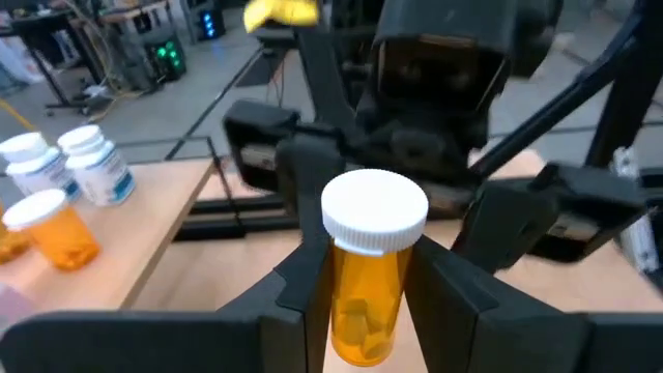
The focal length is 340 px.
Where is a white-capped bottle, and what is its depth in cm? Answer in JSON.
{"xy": [95, 162], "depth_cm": 35.7}
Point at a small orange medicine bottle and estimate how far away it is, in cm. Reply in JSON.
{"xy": [374, 201], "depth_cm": 7.8}
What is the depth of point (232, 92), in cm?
352.9
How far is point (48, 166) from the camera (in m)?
0.370
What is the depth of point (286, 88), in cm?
348.0
